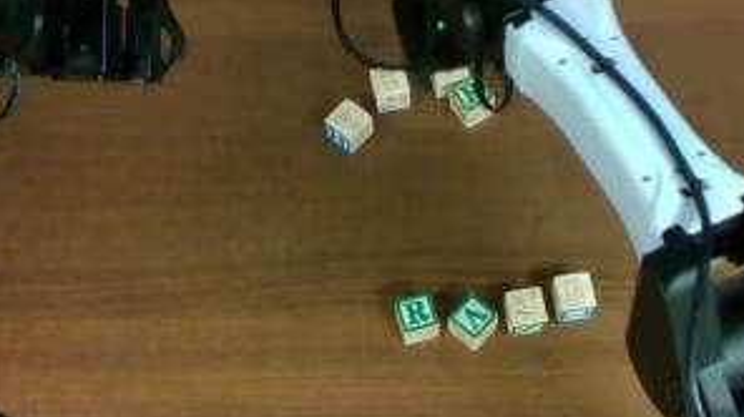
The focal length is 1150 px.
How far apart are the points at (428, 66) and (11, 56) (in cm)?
32.1
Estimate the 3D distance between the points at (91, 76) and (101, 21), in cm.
3.4
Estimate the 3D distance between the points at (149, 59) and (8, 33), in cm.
8.7
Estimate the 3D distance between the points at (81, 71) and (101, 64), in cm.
1.4
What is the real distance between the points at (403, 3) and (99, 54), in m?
0.260
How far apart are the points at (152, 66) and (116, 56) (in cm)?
2.3
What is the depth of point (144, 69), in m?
0.701
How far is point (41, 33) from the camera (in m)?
0.666
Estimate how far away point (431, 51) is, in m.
0.871
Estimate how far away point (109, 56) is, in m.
0.690
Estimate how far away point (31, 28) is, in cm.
65.6
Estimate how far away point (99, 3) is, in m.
0.686
